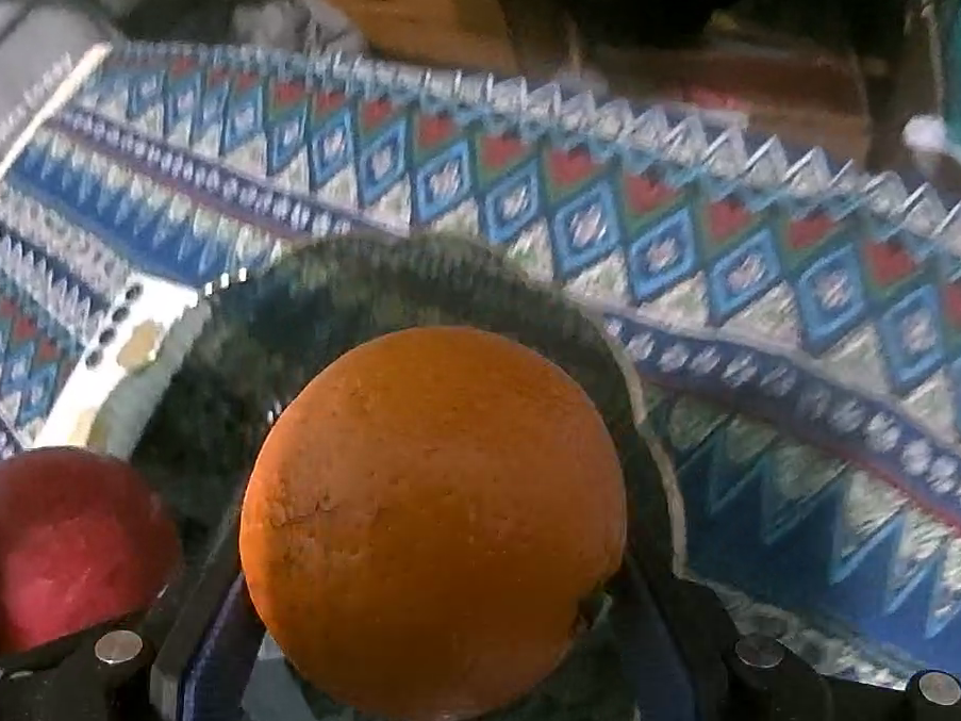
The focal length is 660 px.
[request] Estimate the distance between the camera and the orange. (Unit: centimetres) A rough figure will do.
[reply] ~8 cm
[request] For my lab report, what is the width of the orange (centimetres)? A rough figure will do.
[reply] ~5 cm
